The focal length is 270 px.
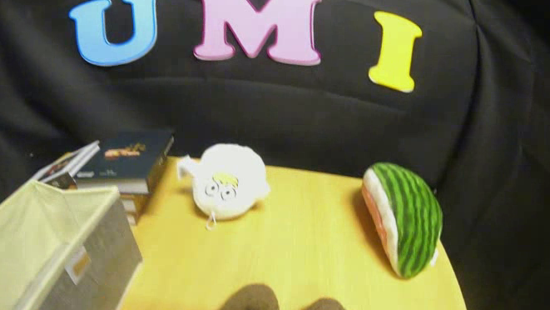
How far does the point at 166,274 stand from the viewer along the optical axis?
1.205ft

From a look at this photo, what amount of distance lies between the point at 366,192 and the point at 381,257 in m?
0.158

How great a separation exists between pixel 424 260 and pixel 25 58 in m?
1.263

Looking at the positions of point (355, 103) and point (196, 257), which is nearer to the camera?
point (196, 257)

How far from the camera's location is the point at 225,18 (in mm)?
677

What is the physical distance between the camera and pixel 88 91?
2.367ft

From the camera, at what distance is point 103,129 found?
2.533 ft

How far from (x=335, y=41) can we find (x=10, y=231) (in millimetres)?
896

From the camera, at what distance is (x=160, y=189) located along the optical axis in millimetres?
597

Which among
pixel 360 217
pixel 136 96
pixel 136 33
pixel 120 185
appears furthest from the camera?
pixel 136 96

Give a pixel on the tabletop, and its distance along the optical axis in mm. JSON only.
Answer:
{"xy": [294, 245], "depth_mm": 472}

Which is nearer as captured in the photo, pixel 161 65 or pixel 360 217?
pixel 360 217

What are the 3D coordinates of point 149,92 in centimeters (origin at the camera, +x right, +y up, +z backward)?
(-36.4, 23.8, -76.2)

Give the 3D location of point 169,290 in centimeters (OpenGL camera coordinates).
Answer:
(-15.6, -23.0, -33.9)

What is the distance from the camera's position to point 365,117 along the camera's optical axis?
32.75 inches

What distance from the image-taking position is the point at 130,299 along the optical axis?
30.5 centimetres

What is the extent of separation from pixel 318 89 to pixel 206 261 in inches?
24.39

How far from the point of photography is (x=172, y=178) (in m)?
0.648
